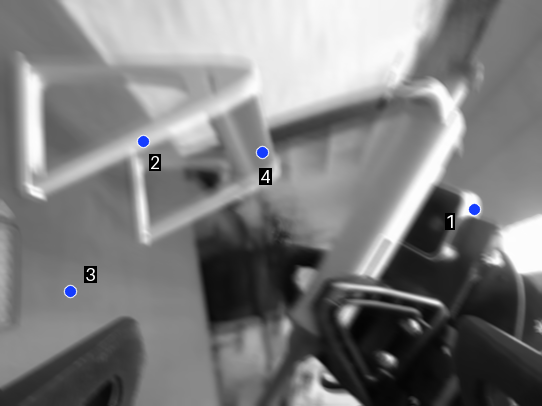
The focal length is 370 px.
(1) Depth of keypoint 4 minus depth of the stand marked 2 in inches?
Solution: Keypoint 4 sits 7.2 inches further back.
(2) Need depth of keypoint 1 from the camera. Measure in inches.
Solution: I'd estimate 8.3 inches.
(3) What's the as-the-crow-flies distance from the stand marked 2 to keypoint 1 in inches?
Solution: Close to 13.5 inches.
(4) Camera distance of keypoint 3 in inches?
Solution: Looks like 17.7 inches.
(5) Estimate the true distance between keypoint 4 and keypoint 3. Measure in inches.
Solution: About 13.0 inches, straight-line.
